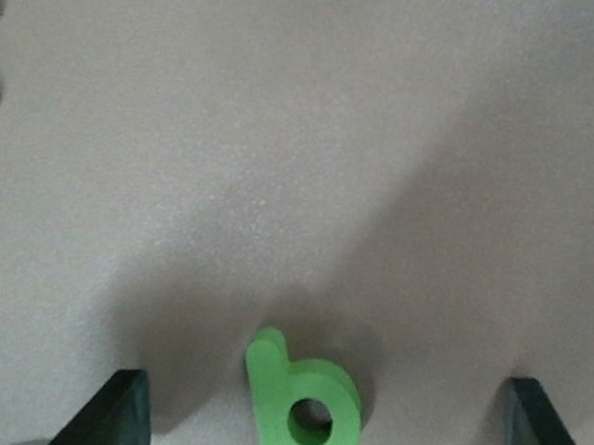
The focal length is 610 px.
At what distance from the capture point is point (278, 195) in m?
0.145

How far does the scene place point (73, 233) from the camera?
0.507 feet

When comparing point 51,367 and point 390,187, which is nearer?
point 390,187

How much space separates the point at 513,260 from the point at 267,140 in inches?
2.50

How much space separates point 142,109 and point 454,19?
0.248 ft

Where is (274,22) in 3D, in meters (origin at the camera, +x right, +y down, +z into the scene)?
(-0.005, -0.046, 0.138)

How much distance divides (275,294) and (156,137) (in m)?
0.047

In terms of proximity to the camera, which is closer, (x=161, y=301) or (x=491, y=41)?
(x=491, y=41)

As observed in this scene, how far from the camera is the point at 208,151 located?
146mm

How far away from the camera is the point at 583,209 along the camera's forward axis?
0.438 ft

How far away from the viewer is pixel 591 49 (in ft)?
0.418

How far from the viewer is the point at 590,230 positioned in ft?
0.439

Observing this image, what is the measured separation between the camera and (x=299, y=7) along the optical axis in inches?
5.38

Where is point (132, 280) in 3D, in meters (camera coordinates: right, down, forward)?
(-0.039, 0.014, 0.154)

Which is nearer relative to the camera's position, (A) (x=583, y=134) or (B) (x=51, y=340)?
(A) (x=583, y=134)

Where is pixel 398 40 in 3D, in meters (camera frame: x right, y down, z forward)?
(0.023, -0.041, 0.134)

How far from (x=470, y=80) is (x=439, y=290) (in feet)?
0.161

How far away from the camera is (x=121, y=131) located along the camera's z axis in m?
0.148

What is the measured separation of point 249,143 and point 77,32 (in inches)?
1.90

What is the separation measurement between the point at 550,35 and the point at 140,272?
0.111m

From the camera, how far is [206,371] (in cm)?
15.5
